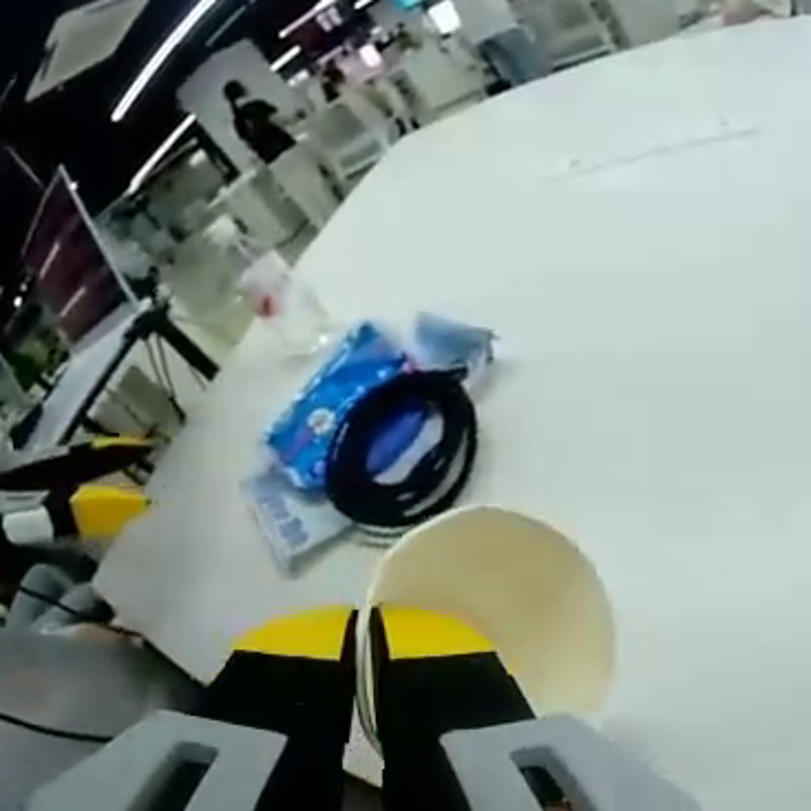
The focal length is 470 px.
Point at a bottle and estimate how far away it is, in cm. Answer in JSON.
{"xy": [275, 290], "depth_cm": 47.5}
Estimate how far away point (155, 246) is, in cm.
475.3
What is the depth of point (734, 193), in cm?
27.2
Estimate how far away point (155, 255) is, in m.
4.78
